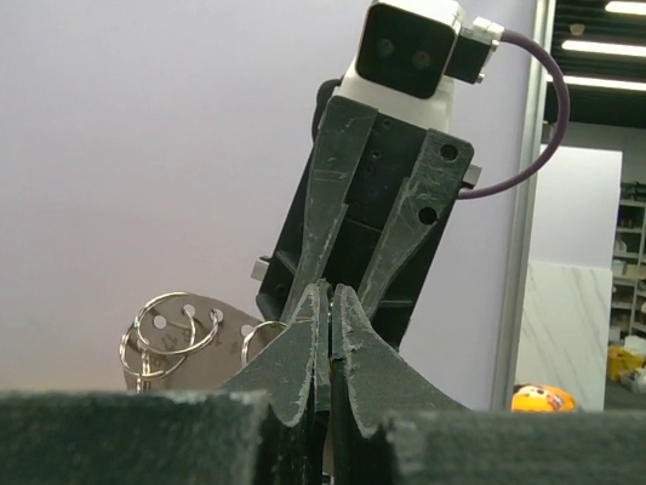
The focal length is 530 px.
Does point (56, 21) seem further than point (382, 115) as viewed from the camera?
Yes

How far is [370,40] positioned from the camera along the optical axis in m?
0.241

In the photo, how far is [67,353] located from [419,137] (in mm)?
908

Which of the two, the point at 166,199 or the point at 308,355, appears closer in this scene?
the point at 308,355

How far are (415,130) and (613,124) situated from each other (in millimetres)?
6624

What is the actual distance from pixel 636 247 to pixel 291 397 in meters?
6.893

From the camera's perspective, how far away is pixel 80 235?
94.2cm

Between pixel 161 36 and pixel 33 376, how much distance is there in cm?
65.0

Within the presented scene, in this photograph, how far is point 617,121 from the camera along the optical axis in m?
5.819

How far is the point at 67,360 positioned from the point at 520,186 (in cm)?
85.3

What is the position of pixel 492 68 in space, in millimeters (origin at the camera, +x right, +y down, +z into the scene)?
(287, -295, 874)

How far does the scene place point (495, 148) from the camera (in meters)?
0.879

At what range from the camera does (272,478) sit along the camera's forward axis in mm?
44

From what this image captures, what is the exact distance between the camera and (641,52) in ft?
14.427

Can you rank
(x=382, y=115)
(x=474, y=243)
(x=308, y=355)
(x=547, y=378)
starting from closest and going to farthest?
1. (x=308, y=355)
2. (x=382, y=115)
3. (x=474, y=243)
4. (x=547, y=378)

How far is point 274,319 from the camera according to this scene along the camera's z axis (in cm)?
22.4

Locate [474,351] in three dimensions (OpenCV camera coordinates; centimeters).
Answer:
(25.8, 18.4, 88.9)

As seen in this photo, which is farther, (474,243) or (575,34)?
(575,34)

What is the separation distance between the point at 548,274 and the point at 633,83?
282.0 centimetres

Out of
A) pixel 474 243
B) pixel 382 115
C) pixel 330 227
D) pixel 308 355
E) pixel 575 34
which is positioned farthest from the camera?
pixel 575 34

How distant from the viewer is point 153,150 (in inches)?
36.46

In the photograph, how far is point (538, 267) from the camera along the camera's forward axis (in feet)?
12.078

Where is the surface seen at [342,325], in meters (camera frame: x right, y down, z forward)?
(0.004, 0.017, 0.111)
